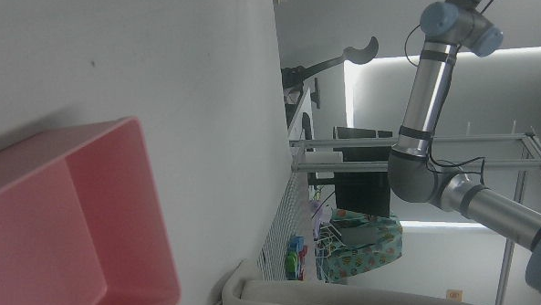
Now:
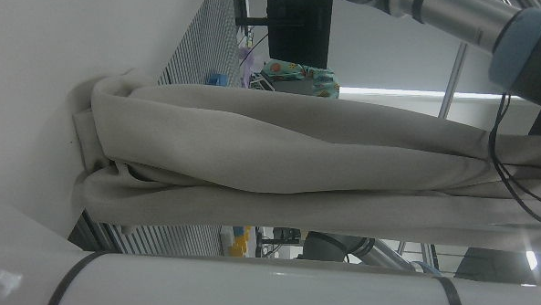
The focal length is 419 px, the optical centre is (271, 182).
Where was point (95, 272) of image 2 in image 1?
out of view
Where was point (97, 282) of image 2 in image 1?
out of view
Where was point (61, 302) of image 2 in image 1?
out of view
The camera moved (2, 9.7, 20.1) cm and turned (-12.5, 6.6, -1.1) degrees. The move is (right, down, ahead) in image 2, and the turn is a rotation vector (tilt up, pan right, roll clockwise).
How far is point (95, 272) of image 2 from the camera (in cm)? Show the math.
Same point in image 1: out of view, so can't triangulate
Depth ~ 29.8 cm
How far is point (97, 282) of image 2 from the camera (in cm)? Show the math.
Same point in image 1: out of view, so can't triangulate
Depth ~ 29.0 cm
